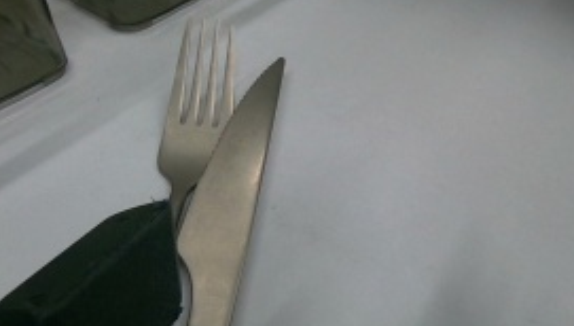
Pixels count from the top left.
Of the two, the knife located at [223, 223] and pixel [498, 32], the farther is pixel [498, 32].
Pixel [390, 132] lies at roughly eighteen centimetres from the camera.
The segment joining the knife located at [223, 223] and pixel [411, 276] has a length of six centimetres.
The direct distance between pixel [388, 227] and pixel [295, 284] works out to four centimetres.
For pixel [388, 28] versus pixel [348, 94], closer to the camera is pixel [348, 94].
